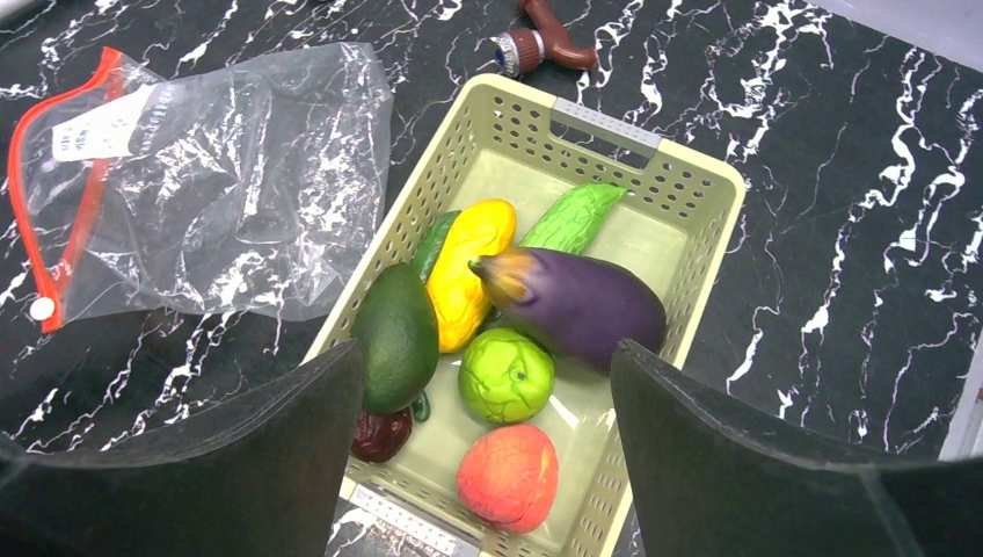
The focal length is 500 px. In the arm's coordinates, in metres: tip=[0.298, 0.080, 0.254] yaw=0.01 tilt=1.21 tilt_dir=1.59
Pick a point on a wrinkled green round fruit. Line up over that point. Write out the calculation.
Wrinkled green round fruit: pixel (507, 374)
Where the gripper would land: (493, 408)
Error right in the image ≈ 0.009 m
Error up in the image ≈ 0.020 m
Image right, in the arm's axes = (cos(yaw), sin(yaw)) = (cos(0.01), sin(0.01)) = (1.000, 0.010)
Image up, in the arm's axes = (-sin(yaw), cos(yaw)) = (-0.010, 1.000)
Move = error right · image right + error up · image up = 0.009 · (1.000, 0.010) + 0.020 · (-0.010, 1.000) = (0.009, 0.020) m
Goal = tip + move = (0.298, 0.080) + (0.009, 0.020) = (0.307, 0.100) m
Length of the move = √(0.009² + 0.020²) = 0.022 m
Already lined up (within 0.02 m)? 0.022 ≥ 0.02, so no
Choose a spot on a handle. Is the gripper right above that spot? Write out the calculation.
Handle: pixel (579, 116)
Where the gripper would land: (493, 408)
Error right in the image ≈ 0.063 m
Error up in the image ≈ 0.195 m
Image right, in the arm's axes = (cos(yaw), sin(yaw)) = (cos(0.01), sin(0.01)) = (1.000, 0.010)
Image up, in the arm's axes = (-sin(yaw), cos(yaw)) = (-0.010, 1.000)
Move = error right · image right + error up · image up = 0.063 · (1.000, 0.010) + 0.195 · (-0.010, 1.000) = (0.061, 0.196) m
Goal = tip + move = (0.298, 0.080) + (0.061, 0.196) = (0.359, 0.276) m
Length of the move = √(0.061² + 0.196²) = 0.205 m
Lined up (within 0.02 m)? 0.205 ≥ 0.02, so no
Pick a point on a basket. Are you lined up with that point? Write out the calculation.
Basket: pixel (496, 156)
Where the gripper would land: (493, 408)
Error right in the image ≈ 0.005 m
Error up in the image ≈ 0.216 m
Image right, in the arm's axes = (cos(yaw), sin(yaw)) = (cos(0.01), sin(0.01)) = (1.000, 0.010)
Image up, in the arm's axes = (-sin(yaw), cos(yaw)) = (-0.010, 1.000)
Move = error right · image right + error up · image up = 0.005 · (1.000, 0.010) + 0.216 · (-0.010, 1.000) = (0.003, 0.216) m
Goal = tip + move = (0.298, 0.080) + (0.003, 0.216) = (0.301, 0.296) m
Length of the move = √(0.003² + 0.216²) = 0.216 m
Lined up (within 0.02 m)? 0.216 ≥ 0.02, so no
